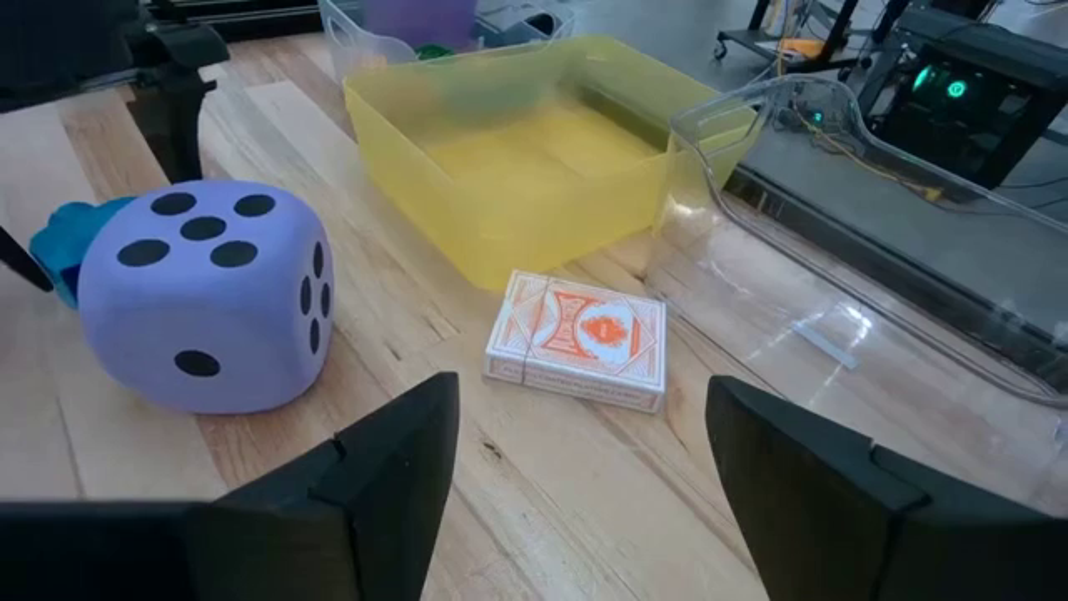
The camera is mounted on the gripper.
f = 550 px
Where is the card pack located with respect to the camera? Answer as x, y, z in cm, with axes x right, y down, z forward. 2.3, 2.1, 28.4
